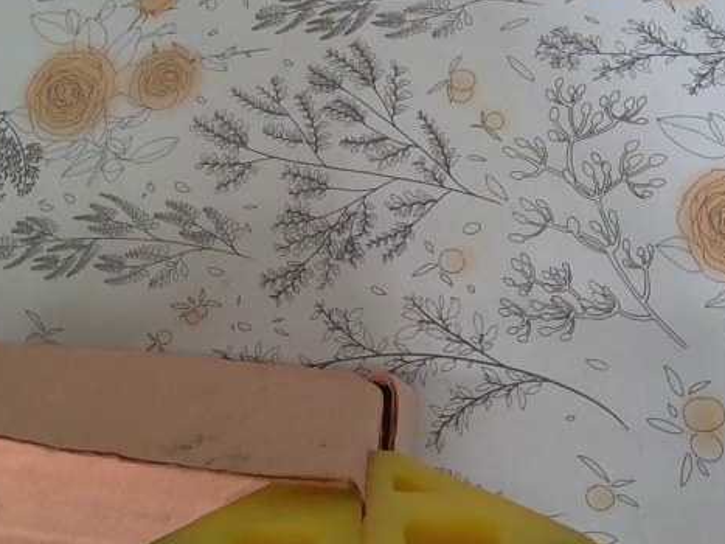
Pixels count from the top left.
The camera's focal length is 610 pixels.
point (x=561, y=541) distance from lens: 67 mm.
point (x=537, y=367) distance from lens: 205 mm.
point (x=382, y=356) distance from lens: 212 mm.
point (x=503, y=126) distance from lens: 222 mm.
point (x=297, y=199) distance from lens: 227 mm.
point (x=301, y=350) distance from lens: 216 mm.
